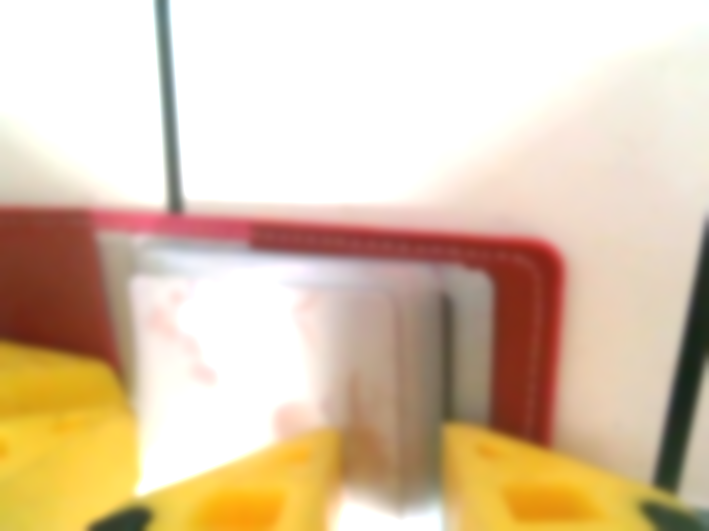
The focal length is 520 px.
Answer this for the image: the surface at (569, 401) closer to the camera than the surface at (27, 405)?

Yep.

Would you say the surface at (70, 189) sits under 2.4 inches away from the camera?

Nope.

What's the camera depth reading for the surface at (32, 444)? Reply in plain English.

The distance between the lens and the surface at (32, 444) is 3.6 inches.

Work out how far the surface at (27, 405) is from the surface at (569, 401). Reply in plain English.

The direct distance between the surface at (27, 405) and the surface at (569, 401) works out to 4.4 inches.

